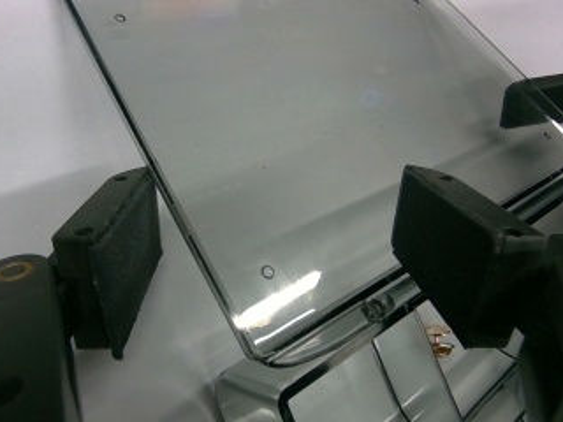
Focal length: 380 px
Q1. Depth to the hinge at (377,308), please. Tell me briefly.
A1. 0.088 meters or so.

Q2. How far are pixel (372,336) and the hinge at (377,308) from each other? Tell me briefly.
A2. approx 0.006 meters

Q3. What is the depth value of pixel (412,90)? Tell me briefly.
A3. 0.185 meters.

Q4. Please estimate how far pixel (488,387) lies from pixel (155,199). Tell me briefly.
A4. Just about 0.157 meters.

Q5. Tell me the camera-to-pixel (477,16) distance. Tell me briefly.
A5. Somewhere near 0.239 meters.

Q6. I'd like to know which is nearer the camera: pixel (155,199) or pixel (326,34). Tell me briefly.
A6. It's pixel (155,199).

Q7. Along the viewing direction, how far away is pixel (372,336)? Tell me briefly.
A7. 0.084 meters.

